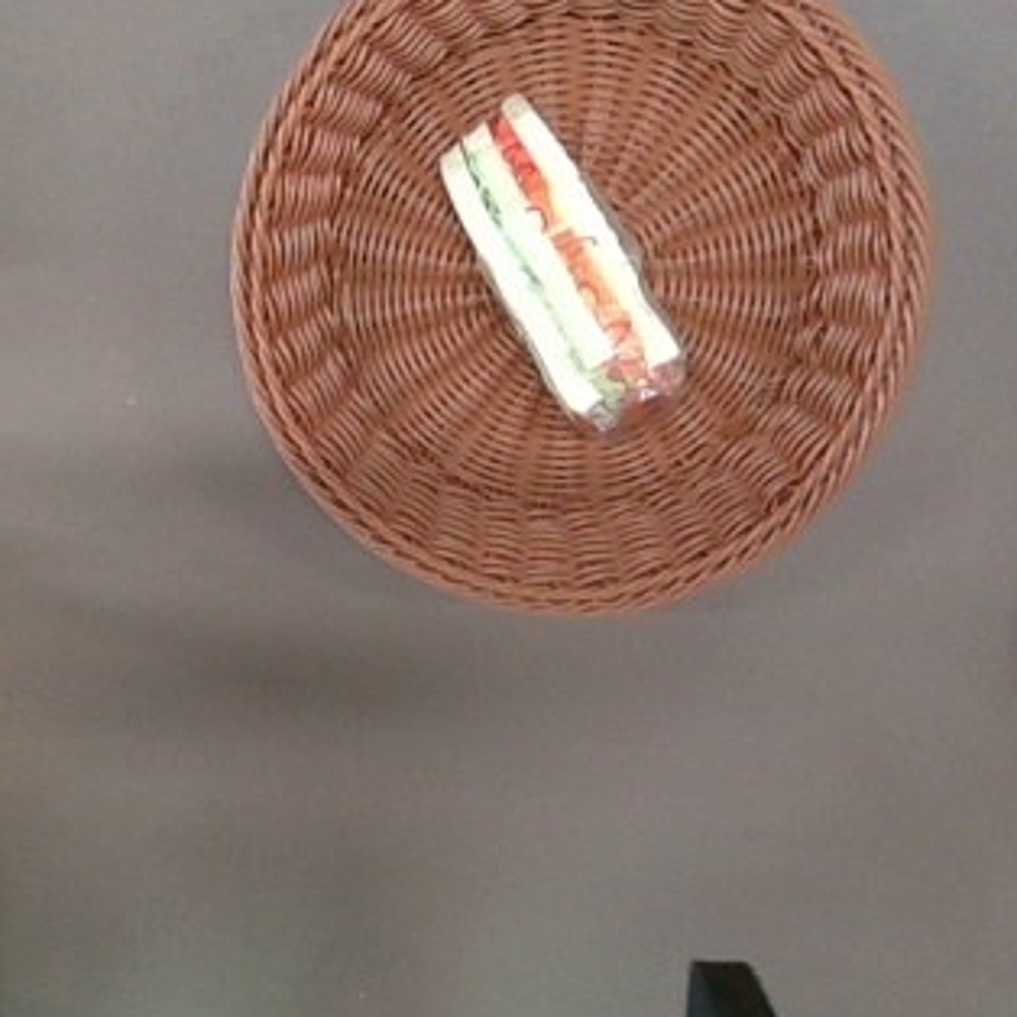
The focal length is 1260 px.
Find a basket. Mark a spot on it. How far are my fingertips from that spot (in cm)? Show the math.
Where the fingertips would meet: at (326, 979), depth ≈ 16.3 cm
Basket: at (723, 108), depth ≈ 54.2 cm
Ahead = object depth − fingertip depth = 54.2 − 16.3 = 37.9 cm
Right of the fingertips ≈ 14.4 cm
Down from the fingertips ≈ -25.5 cm
Distance = √(ahead² + right² + down²) = √(37.9² + 14.4² + (-25.5)²) = 47.9 cm
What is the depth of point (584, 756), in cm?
65.9
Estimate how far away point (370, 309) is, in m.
0.586
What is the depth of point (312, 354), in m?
0.578
